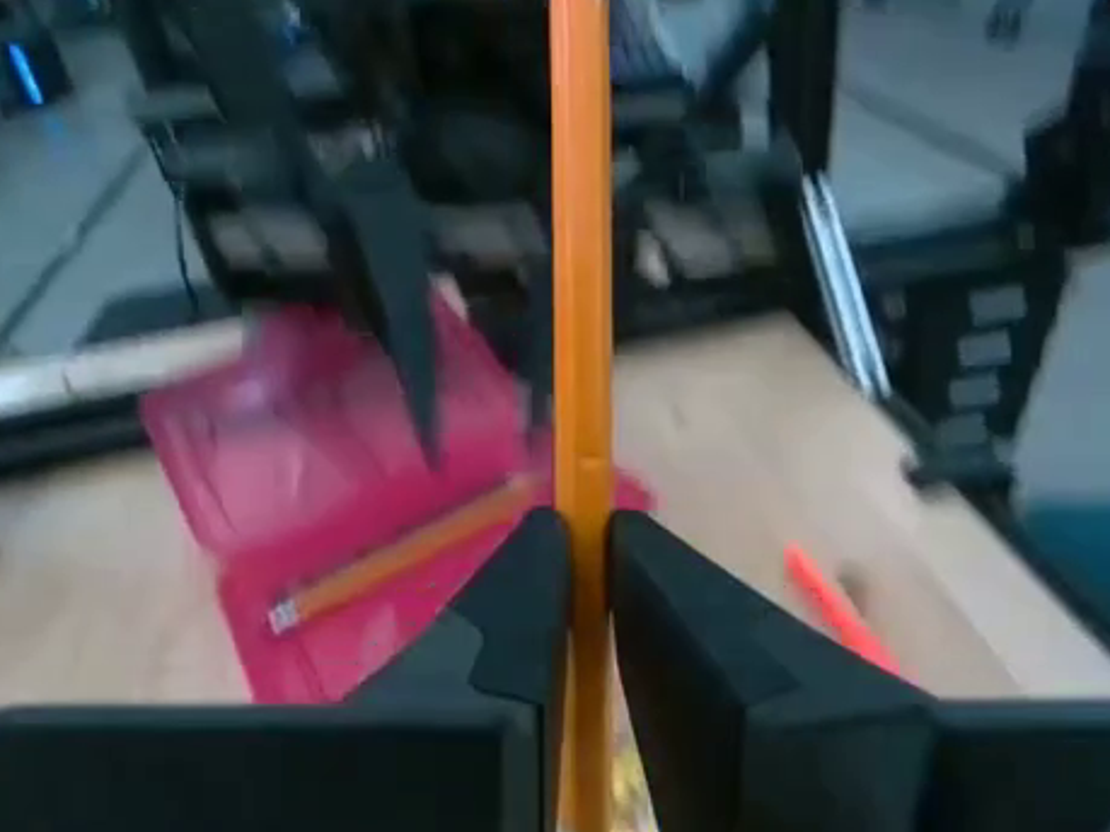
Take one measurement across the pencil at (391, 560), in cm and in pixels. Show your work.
Actual size ≈ 17.1 cm
Edge pixels: (269, 625), (536, 483)
Size in the image = √((536 − 269)² + (625 − 483)²) = 302 px
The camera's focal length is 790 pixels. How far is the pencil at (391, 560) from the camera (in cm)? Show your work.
Distance = focal length × actual size ÷ size in the image = 790 × 17.1 ÷ 302 = 44.7 cm
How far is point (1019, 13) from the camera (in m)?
3.887
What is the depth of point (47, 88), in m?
4.959
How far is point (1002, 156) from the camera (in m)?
2.736
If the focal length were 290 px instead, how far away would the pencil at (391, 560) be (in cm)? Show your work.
Distance = focal length × actual size ÷ size in the image = 290 × 17.1 ÷ 302 = 16.4 cm
